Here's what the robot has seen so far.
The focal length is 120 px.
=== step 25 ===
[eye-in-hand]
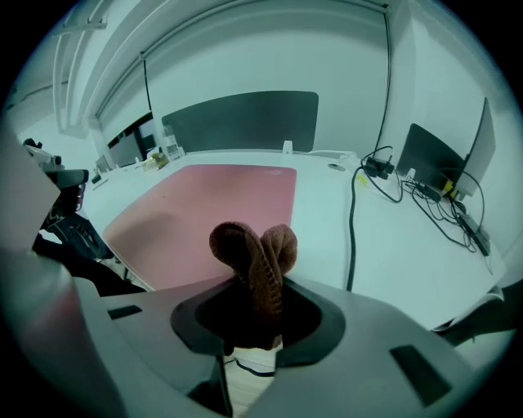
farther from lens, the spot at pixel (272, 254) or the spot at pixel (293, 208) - the spot at pixel (293, 208)
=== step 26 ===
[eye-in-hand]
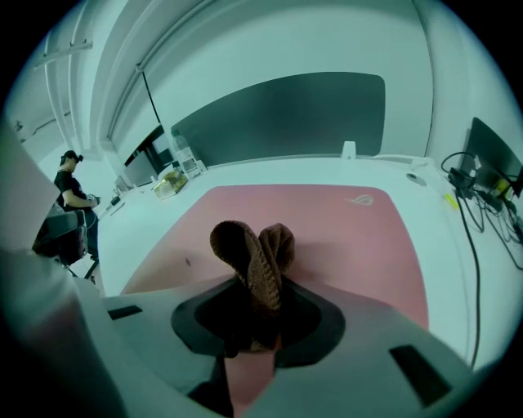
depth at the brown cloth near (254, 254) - 3 in
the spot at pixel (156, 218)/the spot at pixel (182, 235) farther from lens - the spot at pixel (156, 218)
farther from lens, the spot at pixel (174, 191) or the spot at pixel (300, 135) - the spot at pixel (174, 191)
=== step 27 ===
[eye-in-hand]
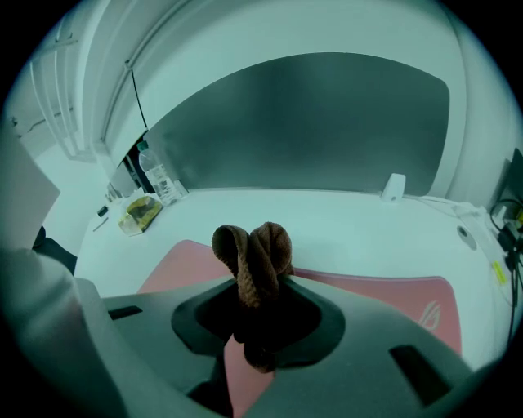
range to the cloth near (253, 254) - 3 in
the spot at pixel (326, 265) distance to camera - 5 in
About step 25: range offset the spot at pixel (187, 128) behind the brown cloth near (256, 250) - 17 in
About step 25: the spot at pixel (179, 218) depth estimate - 9 in
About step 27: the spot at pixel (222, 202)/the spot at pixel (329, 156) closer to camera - the spot at pixel (329, 156)
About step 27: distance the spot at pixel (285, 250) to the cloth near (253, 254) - 1 in
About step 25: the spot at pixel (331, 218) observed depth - 8 in
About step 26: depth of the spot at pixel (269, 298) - 3 in
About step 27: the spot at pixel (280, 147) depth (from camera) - 9 in
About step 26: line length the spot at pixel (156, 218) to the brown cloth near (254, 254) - 16 in
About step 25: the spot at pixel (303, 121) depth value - 16 in
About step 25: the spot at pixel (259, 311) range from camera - 3 in
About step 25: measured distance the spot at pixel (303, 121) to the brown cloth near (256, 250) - 21 in
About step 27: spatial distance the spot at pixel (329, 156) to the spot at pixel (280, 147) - 4 in
